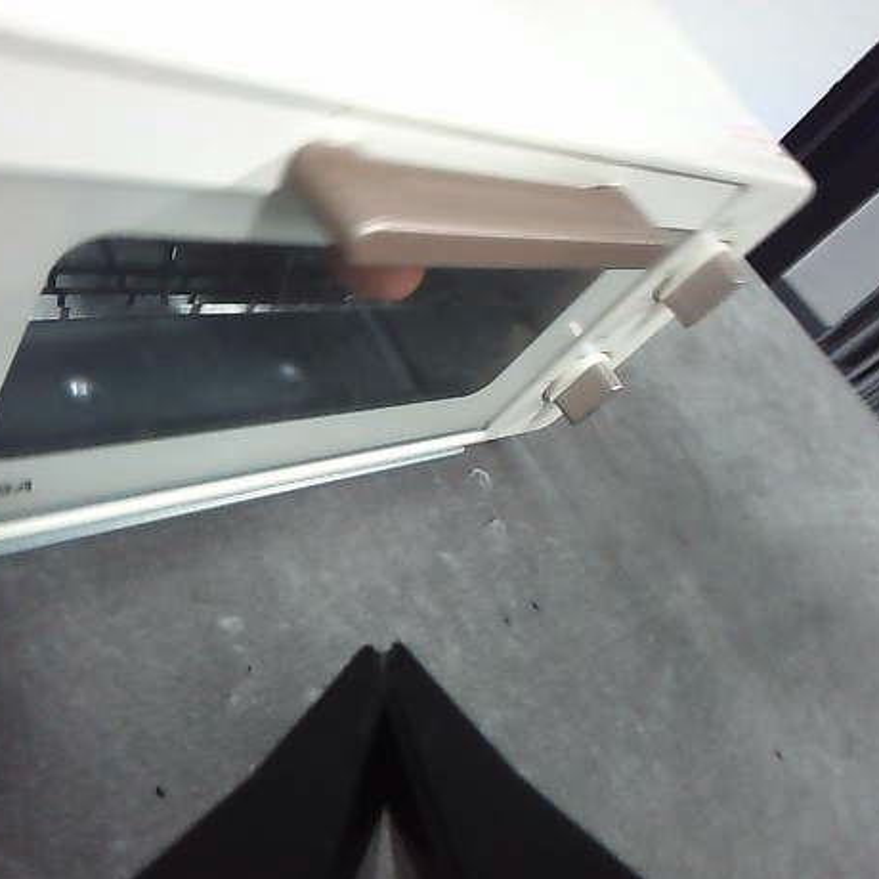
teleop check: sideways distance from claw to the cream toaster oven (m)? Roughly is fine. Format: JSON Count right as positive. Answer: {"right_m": 0.01}
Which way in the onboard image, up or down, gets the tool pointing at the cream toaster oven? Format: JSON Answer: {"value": "up"}
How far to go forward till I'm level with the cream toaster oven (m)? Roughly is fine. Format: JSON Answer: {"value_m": 0.12}
